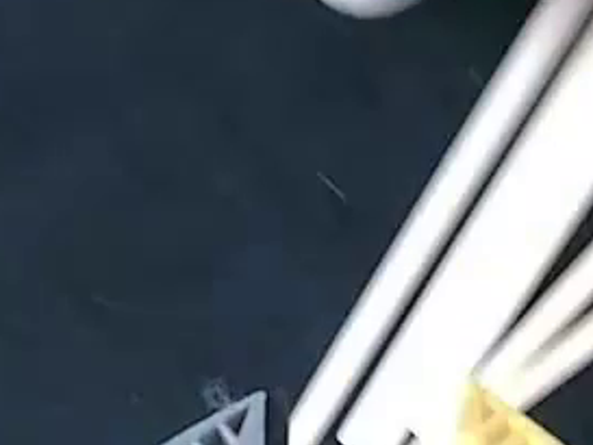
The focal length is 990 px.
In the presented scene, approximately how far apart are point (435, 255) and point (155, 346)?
0.07 meters

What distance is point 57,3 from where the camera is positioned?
0.833ft

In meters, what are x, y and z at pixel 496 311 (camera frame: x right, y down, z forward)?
(0.047, 0.021, 0.232)

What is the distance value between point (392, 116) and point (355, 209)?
2.4 cm

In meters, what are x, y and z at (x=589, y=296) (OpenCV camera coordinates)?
(0.068, 0.017, 0.226)

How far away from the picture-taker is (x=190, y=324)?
25.0 centimetres

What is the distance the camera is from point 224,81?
0.24 metres

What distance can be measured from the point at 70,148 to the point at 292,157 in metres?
0.06

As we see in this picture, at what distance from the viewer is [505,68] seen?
0.754 feet

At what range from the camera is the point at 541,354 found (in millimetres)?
230

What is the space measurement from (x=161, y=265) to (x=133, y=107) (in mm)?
40

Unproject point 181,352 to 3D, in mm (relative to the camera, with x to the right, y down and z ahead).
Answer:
(-29, 33, 251)

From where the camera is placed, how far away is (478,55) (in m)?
0.23

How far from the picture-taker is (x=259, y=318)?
24.6 centimetres

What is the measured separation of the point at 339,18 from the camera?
0.24 m

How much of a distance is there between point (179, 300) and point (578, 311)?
0.10m

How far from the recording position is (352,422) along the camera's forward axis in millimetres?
242

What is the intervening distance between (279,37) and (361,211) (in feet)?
0.15
